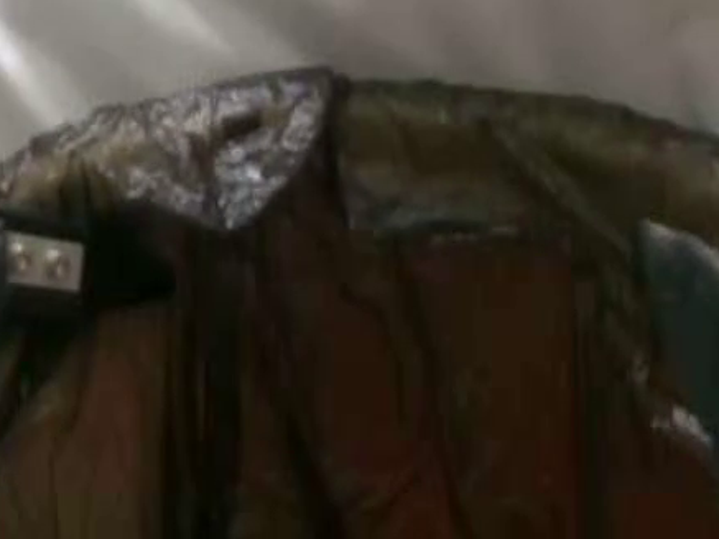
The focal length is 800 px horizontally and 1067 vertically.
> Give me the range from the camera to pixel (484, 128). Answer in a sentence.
Pixel (484, 128) sits about 22.1 cm away.
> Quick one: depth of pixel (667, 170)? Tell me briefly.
Looks like 21.0 cm.
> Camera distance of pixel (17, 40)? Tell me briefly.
Maybe 25.5 cm.
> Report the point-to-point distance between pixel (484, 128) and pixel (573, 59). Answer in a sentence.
I'd say 2.6 cm.
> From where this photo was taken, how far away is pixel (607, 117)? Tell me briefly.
Roughly 21.7 cm.
